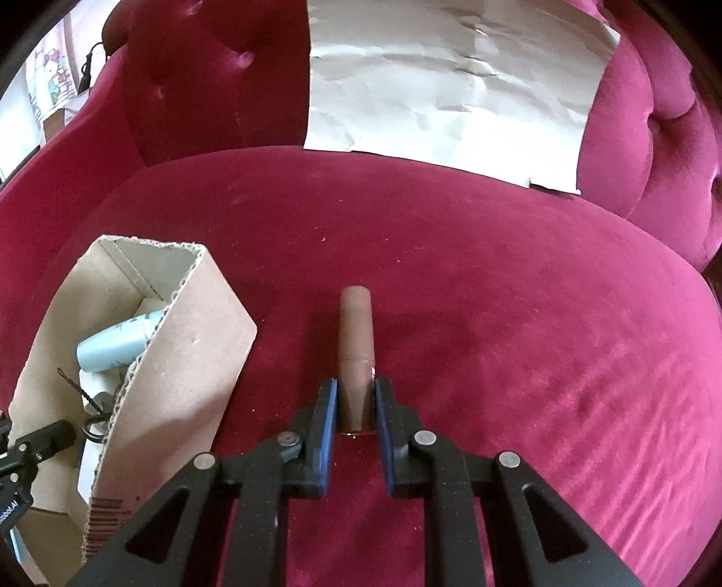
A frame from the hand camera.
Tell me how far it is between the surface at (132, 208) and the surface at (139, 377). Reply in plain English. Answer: Measured point to point, the surface at (132, 208) and the surface at (139, 377) are 33.2 cm apart.
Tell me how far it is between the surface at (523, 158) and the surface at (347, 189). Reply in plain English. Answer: Measured point to point, the surface at (523, 158) and the surface at (347, 189) are 18.6 cm apart.
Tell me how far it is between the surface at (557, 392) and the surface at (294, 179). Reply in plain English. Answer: Measured point to point, the surface at (557, 392) and the surface at (294, 179) are 26.5 cm apart.
